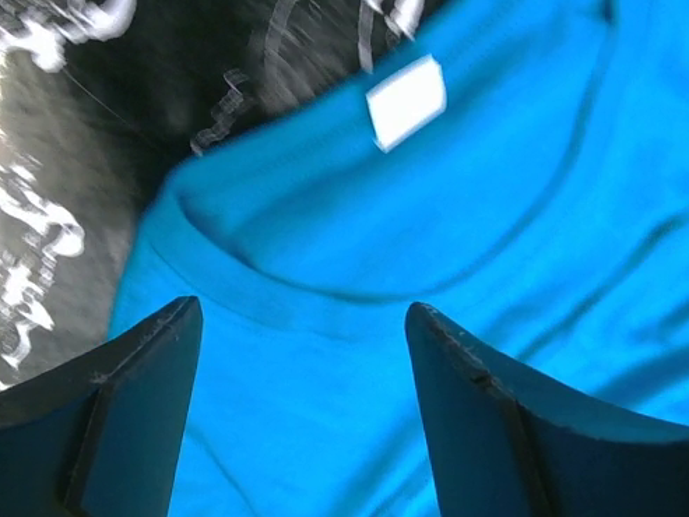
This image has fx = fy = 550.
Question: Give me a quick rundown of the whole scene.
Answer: A bright blue piece of fabric, which looks like a garment with a curved neckline, fills most of the view. There's a small white tag near its upper edge, and a dark surface with white patterning shows at the top and left. Two dark gripper fingers reach in from the bottom corners.

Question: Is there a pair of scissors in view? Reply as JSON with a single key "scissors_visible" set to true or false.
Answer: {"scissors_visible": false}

Question: At what distance from the camera does the spot at column 516, row 333 appear? No need to be exact.
Answer: 10 inches

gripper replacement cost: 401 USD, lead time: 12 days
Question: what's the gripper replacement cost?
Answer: The gripper replacement cost is 401 USD.

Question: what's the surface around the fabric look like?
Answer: It's a dark, blackish-grey surface with irregular white markings on it.

Question: How much is the distance from the collar seen at column 351, row 282 to the white label seen at column 405, row 101? No need to be exact.
Answer: 3 inches

Question: Who's farther from the camera here, the collar seen at column 351, row 282 or the white label seen at column 405, row 101?
Answer: the collar

Question: How much is the distance from the spot at column 352, row 222 to the spot at column 516, row 333? No need to be exact.
Answer: 4 inches

